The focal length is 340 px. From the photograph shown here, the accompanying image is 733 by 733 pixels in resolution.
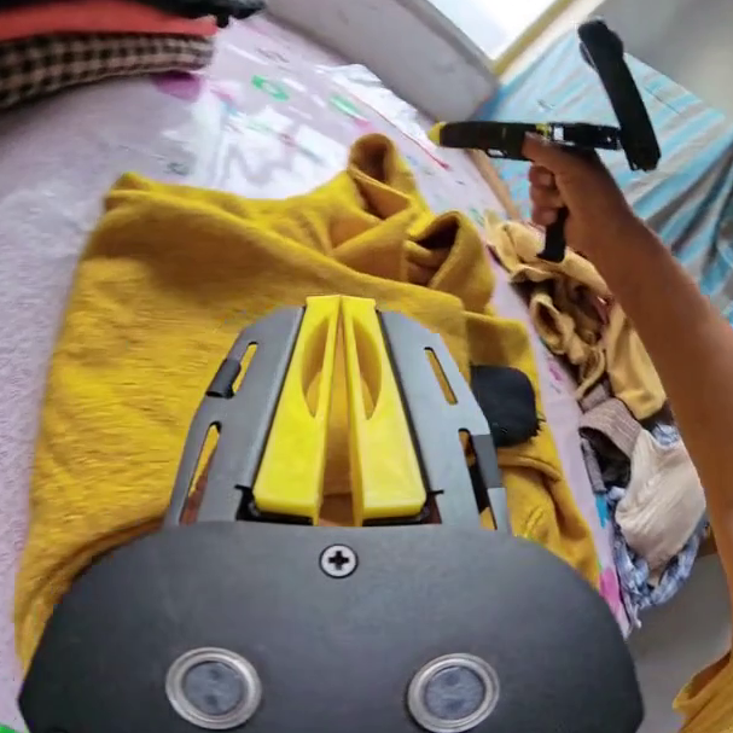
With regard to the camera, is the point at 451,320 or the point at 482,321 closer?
the point at 451,320

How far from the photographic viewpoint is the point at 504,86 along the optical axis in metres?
1.386

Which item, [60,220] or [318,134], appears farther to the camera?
[318,134]

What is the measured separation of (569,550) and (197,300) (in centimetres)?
50.7

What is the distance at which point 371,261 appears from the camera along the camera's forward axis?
1.033ft

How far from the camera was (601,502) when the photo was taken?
58.2 centimetres

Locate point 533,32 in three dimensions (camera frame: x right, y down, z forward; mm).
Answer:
(1082, -1877, 1223)

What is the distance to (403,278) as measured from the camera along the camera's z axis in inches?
12.53

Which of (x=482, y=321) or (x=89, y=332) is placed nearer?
(x=89, y=332)

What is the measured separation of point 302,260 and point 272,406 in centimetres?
17.3

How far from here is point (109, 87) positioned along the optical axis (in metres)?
0.230

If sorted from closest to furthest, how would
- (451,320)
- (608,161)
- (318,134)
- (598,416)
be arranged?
(451,320), (318,134), (598,416), (608,161)

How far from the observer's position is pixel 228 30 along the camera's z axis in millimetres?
547

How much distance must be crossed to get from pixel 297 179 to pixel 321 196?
0.124 metres

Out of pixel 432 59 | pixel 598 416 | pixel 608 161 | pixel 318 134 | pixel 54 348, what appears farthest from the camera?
pixel 432 59

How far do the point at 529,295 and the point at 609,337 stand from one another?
0.780 ft

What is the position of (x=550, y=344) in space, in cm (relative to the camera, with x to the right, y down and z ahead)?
(43.5, -3.7, 74.5)

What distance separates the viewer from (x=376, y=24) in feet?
3.552

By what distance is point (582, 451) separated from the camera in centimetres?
61.7

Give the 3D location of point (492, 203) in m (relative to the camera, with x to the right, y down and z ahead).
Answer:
(0.513, -0.620, 1.192)

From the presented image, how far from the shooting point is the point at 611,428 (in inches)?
24.71

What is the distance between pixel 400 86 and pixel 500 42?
0.776 m

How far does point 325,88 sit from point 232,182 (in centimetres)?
66.4
